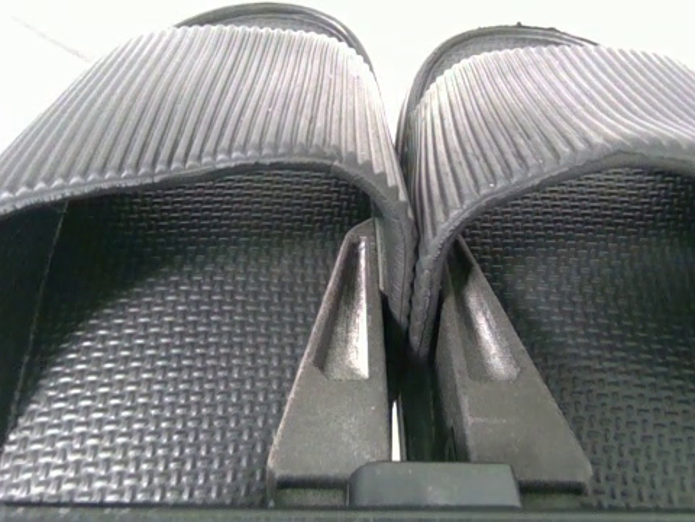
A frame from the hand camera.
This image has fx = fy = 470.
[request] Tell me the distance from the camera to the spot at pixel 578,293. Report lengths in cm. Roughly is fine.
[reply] 17 cm.
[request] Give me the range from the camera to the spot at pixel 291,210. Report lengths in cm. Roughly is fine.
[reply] 19 cm.
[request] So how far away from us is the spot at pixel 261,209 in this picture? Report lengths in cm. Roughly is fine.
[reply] 19 cm.
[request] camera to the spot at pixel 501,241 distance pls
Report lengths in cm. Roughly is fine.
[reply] 18 cm.
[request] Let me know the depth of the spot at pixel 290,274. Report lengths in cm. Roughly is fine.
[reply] 18 cm.
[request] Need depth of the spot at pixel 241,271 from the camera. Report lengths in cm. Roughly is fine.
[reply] 18 cm.
